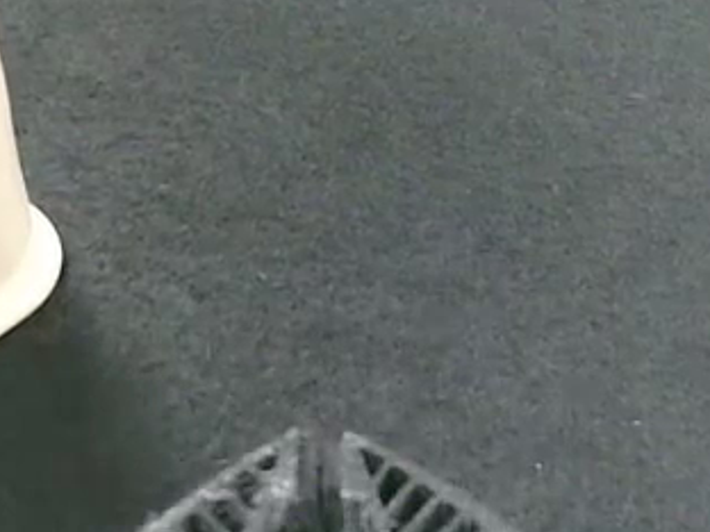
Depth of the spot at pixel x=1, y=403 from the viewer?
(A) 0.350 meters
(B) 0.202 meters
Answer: (B) 0.202 meters
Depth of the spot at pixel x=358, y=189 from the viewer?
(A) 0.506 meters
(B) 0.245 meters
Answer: (B) 0.245 meters
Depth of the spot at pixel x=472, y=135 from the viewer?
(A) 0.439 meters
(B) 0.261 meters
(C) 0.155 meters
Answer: (B) 0.261 meters
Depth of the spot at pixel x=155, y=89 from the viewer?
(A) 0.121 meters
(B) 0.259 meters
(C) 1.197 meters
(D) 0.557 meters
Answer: (B) 0.259 meters
